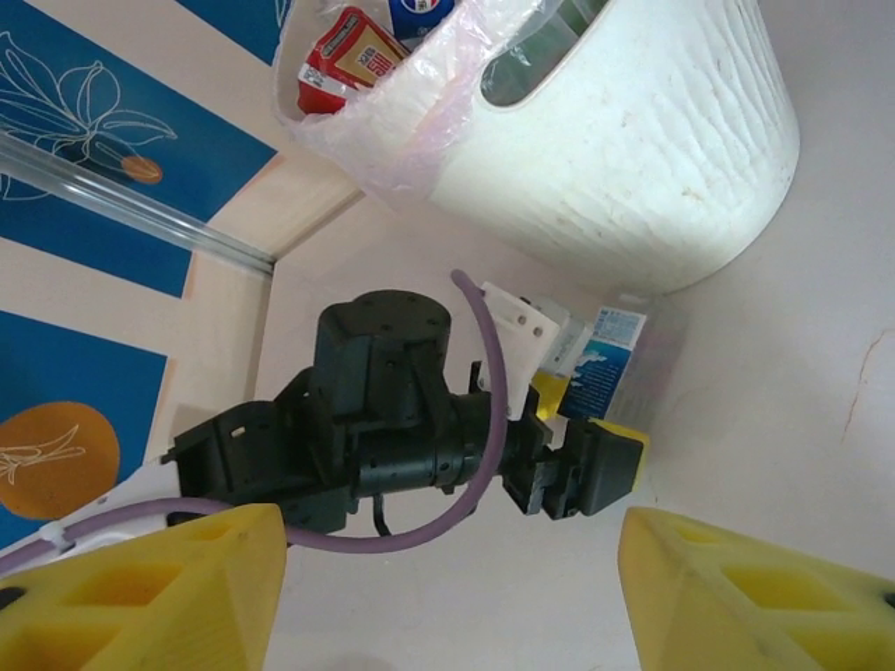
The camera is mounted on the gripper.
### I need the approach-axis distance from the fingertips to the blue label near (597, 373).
about 0.278 meters

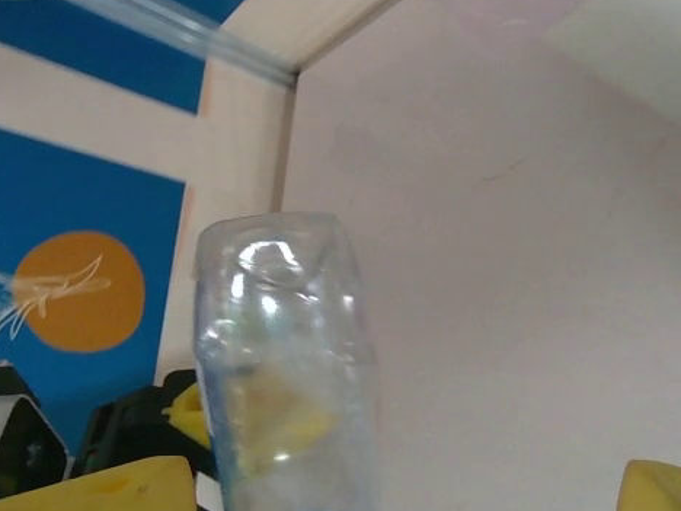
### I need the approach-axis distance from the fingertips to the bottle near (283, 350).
about 0.062 meters

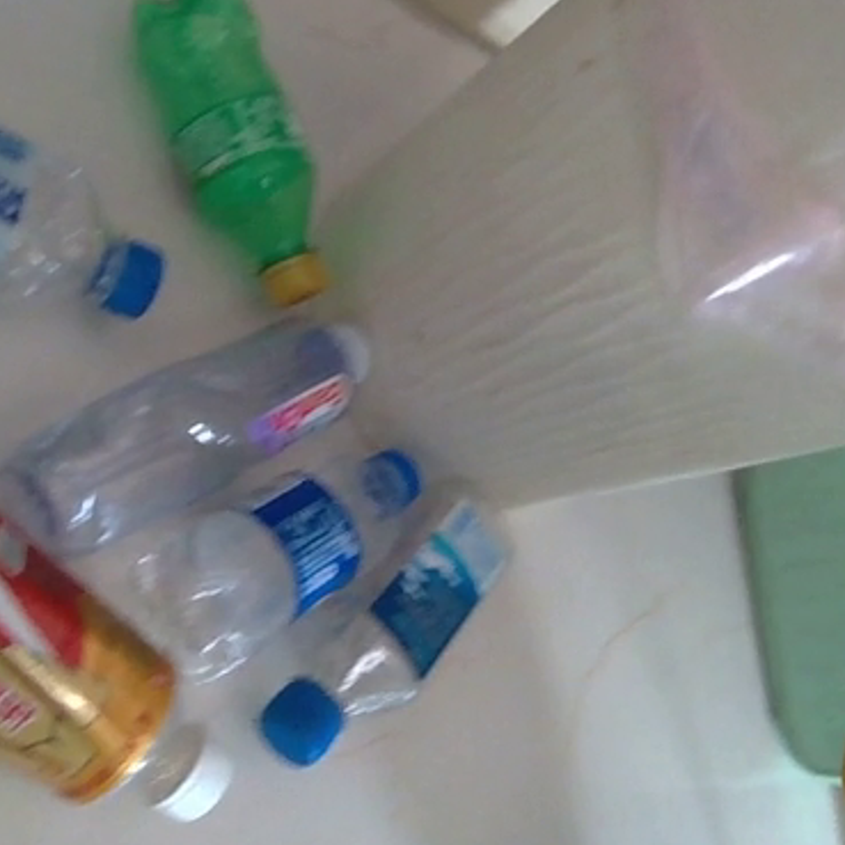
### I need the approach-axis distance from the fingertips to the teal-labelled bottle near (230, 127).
about 0.355 meters

